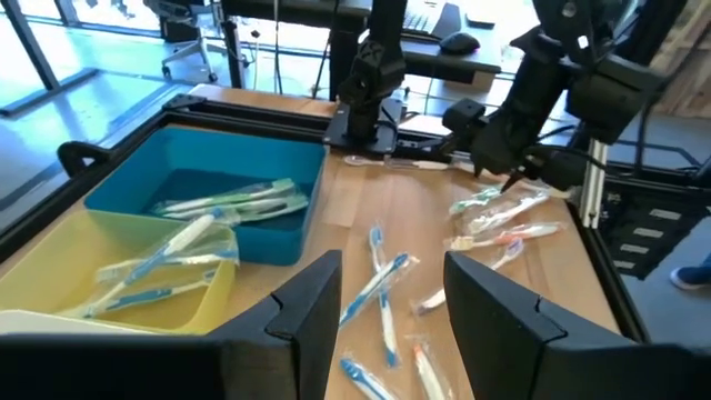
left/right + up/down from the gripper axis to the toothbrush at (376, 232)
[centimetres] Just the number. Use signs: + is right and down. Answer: (1.2, 14.4)
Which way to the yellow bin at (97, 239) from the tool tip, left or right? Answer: left
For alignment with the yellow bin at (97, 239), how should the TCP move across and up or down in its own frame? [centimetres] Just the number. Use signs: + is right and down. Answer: (-31.3, 12.4)
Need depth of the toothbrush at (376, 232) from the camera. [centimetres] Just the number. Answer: 47.7
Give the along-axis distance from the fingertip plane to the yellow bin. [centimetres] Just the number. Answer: 27.4
